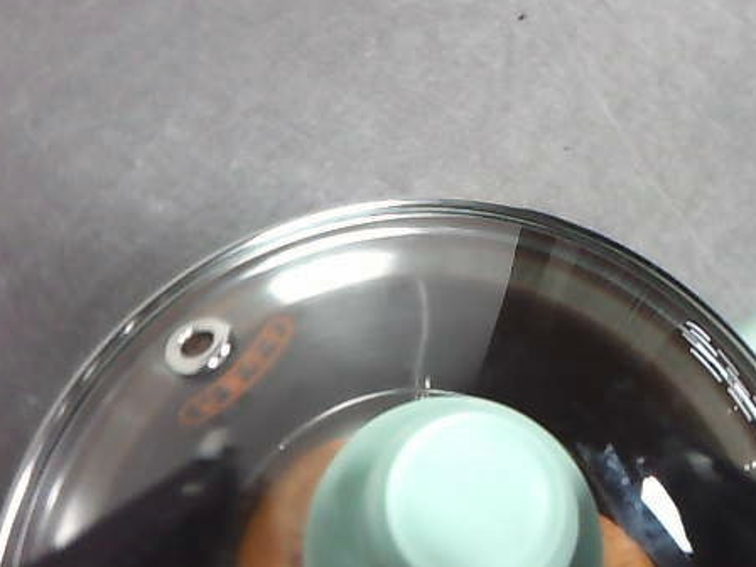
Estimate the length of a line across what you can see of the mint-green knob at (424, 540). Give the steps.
Real size ≈ 4.6 cm
Edge pixels: (304, 540), (603, 540)
Apparent size = 603 - 304 = 299 px
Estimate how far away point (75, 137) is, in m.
0.351
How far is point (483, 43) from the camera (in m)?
0.407
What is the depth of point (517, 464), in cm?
10.9
